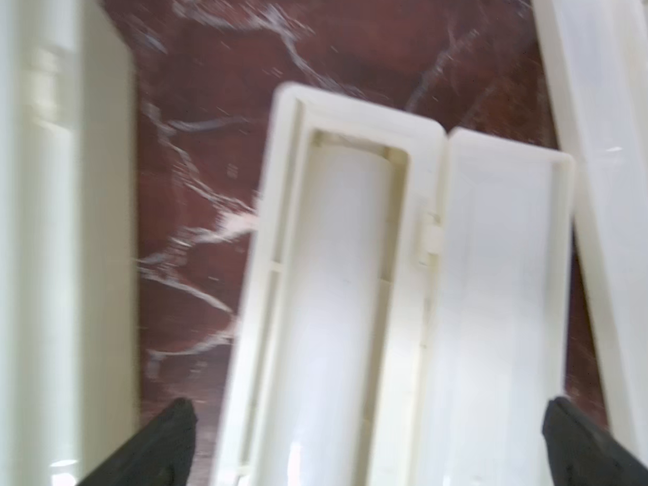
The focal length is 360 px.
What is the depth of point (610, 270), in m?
0.213
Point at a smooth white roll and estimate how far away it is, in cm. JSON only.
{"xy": [325, 322], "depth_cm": 17.6}
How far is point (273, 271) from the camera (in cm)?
16.8
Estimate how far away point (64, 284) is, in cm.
14.5
